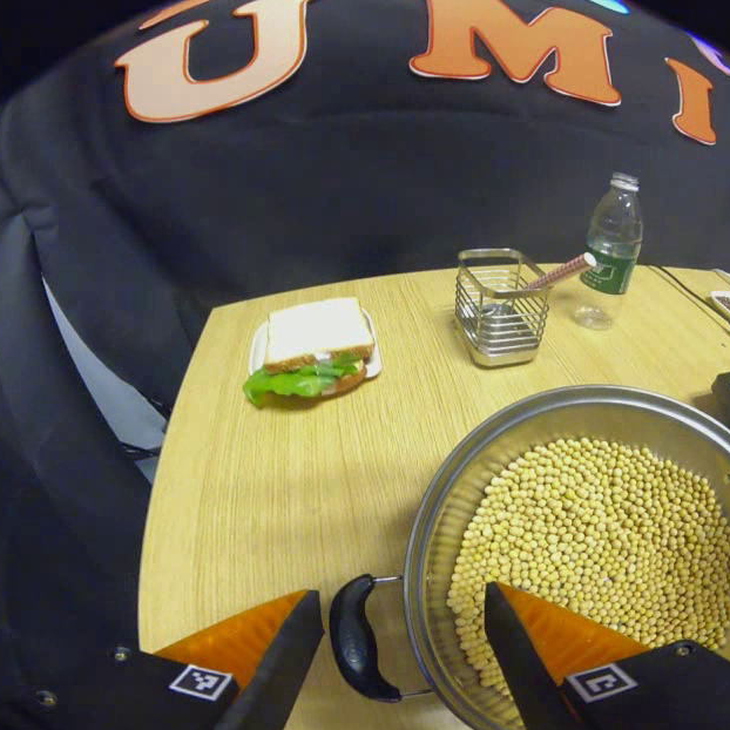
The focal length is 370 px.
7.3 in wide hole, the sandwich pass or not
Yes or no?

yes

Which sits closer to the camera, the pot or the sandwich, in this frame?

the pot

